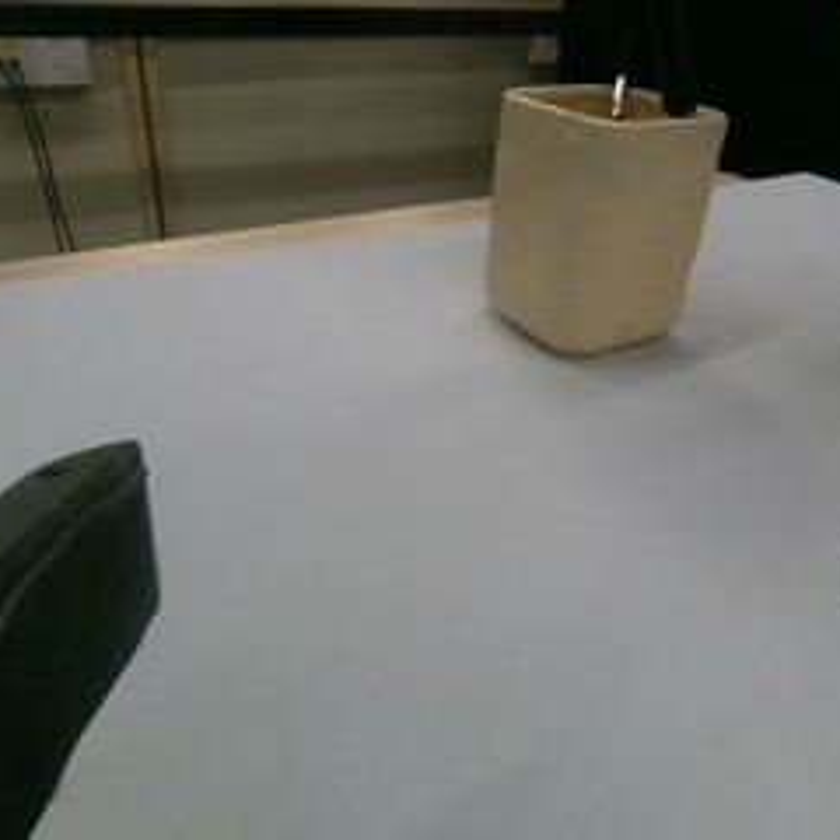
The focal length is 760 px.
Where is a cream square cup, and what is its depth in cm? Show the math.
Pixel: (603, 183)
Edges: (582, 356), (613, 120)
Size in pixels = sqrt((613 - 582)**2 + (356 - 120)**2) = 238 px
Physical size ~ 10.4 cm
Depth = focal length * physical size / size in pixels = 760 * 10.4 / 238 = 33.2 cm
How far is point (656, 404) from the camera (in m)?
0.333
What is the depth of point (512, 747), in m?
0.189
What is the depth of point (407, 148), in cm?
172.8
